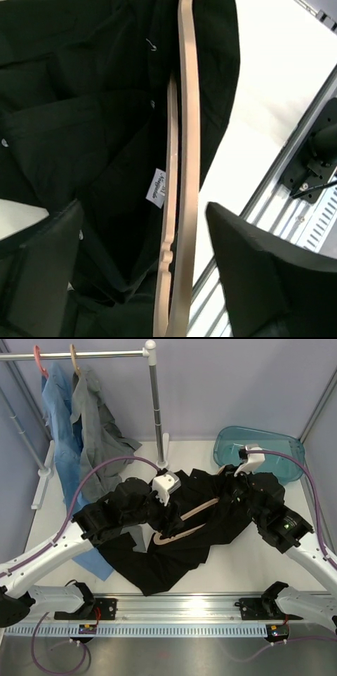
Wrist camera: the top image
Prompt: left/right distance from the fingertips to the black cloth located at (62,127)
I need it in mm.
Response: Should be 103 millimetres to the left.

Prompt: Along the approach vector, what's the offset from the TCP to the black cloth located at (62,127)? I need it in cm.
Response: 17.5 centimetres along the approach axis.

